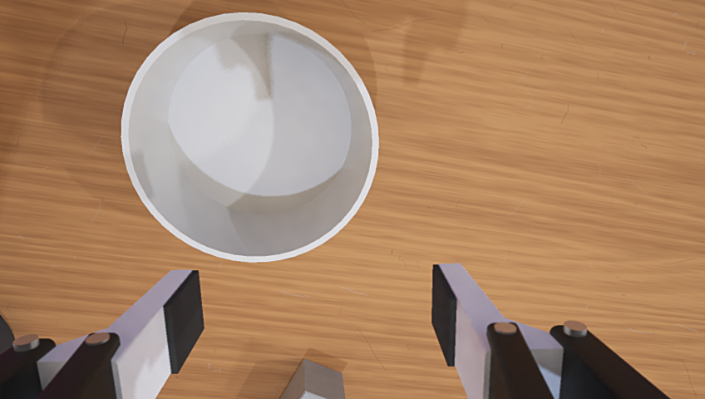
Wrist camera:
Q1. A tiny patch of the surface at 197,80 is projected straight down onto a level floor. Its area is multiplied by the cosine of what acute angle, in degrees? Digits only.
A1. 0

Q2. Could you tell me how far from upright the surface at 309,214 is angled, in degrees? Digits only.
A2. 9

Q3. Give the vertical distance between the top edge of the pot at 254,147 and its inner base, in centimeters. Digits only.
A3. 5.3

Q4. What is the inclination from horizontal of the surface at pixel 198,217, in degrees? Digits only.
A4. 85

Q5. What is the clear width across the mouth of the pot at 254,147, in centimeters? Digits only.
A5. 11.9

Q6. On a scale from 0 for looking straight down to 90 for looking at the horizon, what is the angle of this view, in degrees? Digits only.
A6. 19

